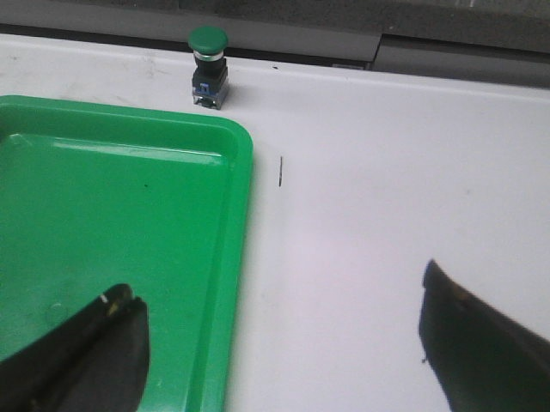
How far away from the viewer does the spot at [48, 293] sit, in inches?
12.7 inches

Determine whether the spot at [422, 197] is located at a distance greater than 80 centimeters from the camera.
Nope

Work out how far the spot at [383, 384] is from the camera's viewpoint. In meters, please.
0.309 meters

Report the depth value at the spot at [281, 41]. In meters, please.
0.503 meters

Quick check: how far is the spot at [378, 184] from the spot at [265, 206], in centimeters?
11.6 centimeters

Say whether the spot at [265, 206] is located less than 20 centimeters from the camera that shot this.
Nope

